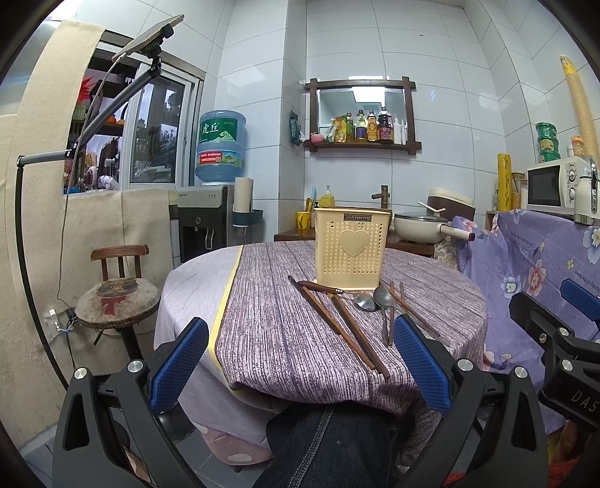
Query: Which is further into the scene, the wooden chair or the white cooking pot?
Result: white cooking pot
